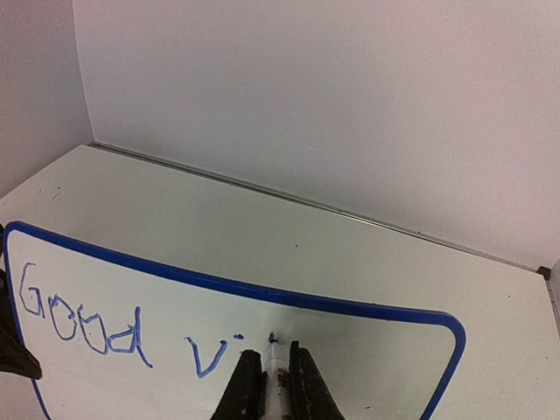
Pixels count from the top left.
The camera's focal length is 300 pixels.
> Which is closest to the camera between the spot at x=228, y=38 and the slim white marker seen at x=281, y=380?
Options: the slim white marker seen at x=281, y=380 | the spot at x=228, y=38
the slim white marker seen at x=281, y=380
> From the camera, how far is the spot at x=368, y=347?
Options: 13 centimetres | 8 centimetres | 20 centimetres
13 centimetres
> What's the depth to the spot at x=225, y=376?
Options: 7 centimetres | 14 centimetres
14 centimetres
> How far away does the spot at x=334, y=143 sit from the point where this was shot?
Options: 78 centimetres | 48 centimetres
48 centimetres
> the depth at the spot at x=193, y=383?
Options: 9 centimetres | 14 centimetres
14 centimetres
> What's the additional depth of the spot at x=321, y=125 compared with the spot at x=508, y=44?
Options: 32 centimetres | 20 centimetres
20 centimetres
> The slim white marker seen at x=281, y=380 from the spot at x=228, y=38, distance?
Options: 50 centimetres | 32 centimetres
50 centimetres
